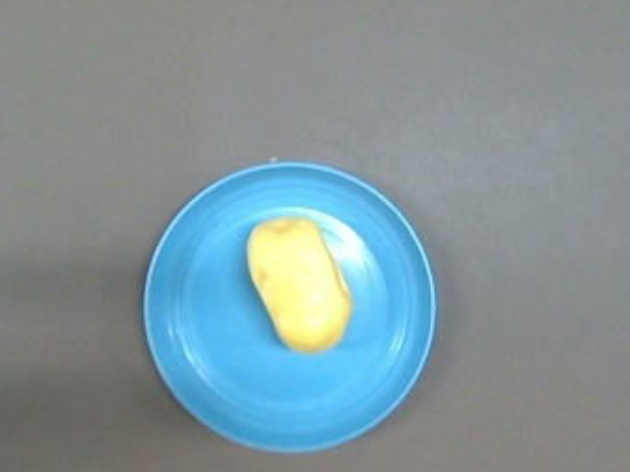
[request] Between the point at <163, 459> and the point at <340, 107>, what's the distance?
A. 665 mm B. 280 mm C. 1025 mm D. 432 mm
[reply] B.
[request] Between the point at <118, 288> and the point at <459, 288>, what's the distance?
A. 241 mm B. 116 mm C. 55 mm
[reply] A.
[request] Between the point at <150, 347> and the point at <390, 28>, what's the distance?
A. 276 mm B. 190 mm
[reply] A.
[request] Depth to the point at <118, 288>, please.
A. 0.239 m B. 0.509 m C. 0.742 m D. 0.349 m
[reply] B.
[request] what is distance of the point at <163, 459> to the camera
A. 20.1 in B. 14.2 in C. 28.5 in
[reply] A.
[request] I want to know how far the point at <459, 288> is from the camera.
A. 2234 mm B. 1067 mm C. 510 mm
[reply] C.
